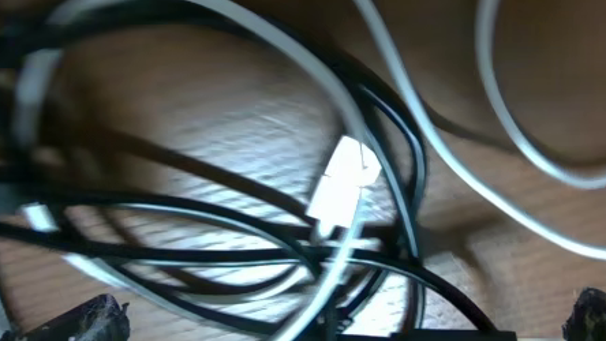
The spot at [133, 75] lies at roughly 4.4in from the camera.
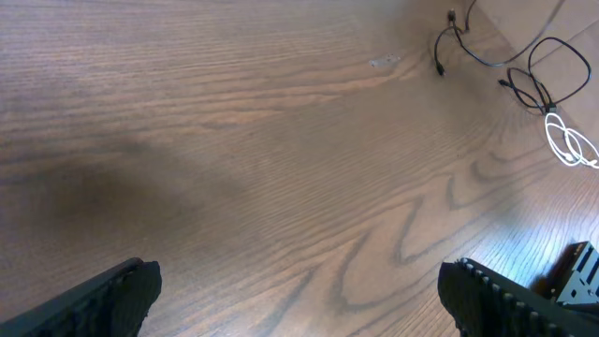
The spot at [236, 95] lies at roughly 14.5in from the camera.
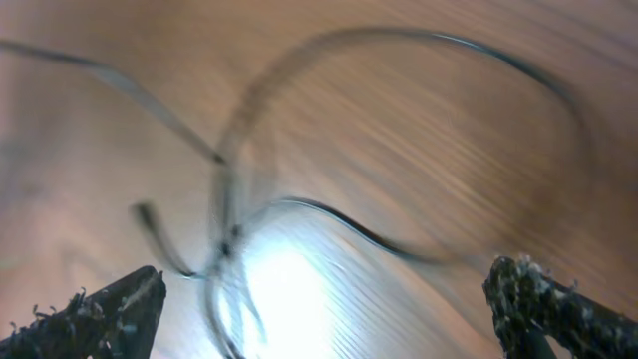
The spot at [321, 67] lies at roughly 10.4in from the camera.
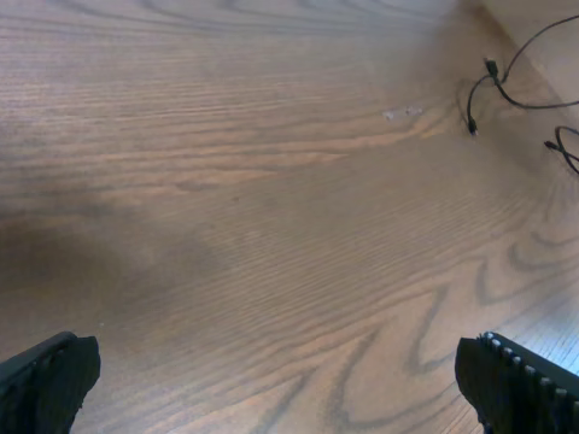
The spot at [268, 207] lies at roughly 14.9in from the camera.
